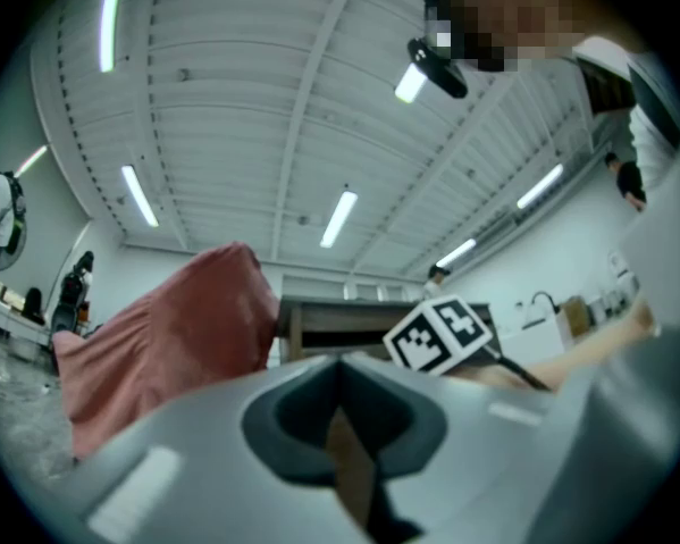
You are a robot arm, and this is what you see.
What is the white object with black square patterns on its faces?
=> It is a cube-shaped marker with black-and-white fiducial tags on it.
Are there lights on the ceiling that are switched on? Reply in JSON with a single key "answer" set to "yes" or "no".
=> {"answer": "yes"}
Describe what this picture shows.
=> A fisheye view from a gripper looks across a bright workshop-like room, with a reddish-pink cloth draped on the left, a wooden piece of furniture ahead, and a few people around.
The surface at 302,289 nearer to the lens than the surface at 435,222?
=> No.
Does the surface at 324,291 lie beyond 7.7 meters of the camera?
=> No.
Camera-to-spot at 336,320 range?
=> 0.33 meters.
